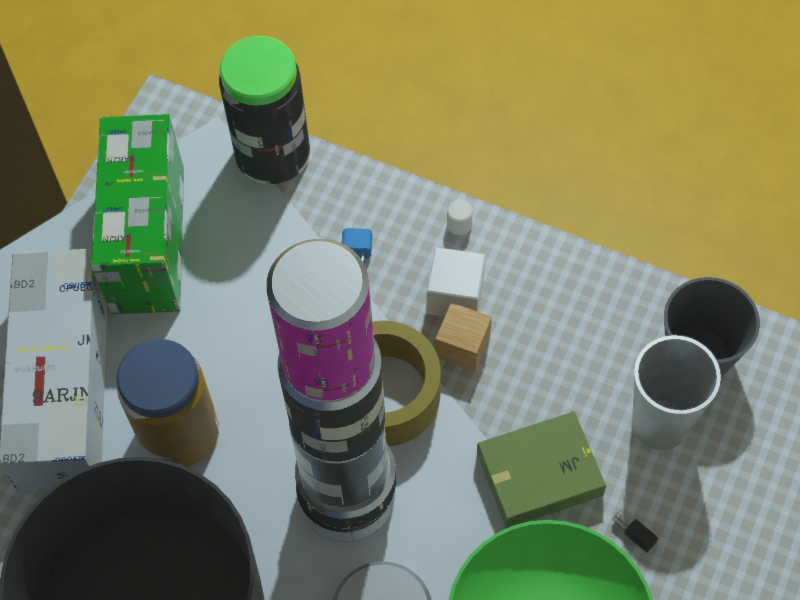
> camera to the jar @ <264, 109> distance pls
~1.37 m
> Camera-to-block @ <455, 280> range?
~1.38 m
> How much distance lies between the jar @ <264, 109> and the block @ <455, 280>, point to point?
~0.23 m
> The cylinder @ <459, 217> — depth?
~1.43 m
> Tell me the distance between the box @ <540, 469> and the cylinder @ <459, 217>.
~0.26 m
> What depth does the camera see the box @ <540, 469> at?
~1.32 m
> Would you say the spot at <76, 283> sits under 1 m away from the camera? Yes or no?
No
